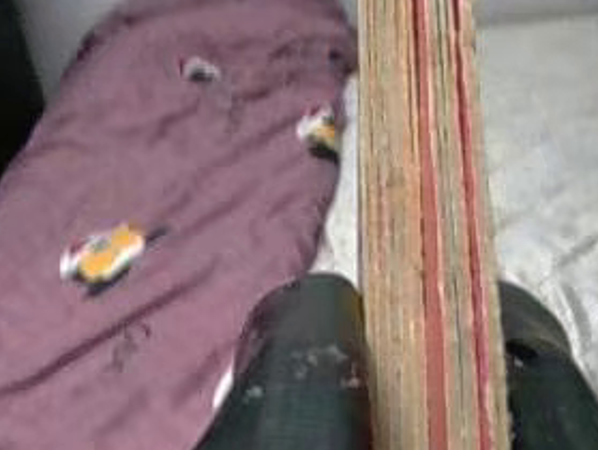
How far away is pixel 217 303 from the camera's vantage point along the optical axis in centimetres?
80.1

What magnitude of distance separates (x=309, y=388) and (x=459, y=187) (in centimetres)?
2.0

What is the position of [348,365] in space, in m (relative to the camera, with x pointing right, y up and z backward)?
(0.004, -0.012, -0.073)

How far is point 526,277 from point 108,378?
1.254 ft

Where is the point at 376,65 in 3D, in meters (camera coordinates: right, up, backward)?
(0.008, 0.017, -0.094)

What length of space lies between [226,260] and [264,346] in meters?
0.784

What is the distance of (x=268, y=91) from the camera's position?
1.226 metres

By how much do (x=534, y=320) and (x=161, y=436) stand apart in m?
0.604

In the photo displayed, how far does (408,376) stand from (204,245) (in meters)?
0.832

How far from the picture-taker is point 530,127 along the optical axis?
1083 millimetres

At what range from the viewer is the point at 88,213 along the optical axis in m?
1.018

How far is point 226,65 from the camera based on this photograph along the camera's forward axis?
1.299 metres

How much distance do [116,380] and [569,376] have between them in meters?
0.688

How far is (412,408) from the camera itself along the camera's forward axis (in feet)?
0.228

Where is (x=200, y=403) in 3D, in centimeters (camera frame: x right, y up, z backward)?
(-7.8, -14.1, -68.1)

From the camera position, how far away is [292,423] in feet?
0.213

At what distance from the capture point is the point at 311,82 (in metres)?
1.241

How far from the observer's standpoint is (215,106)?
1.204m
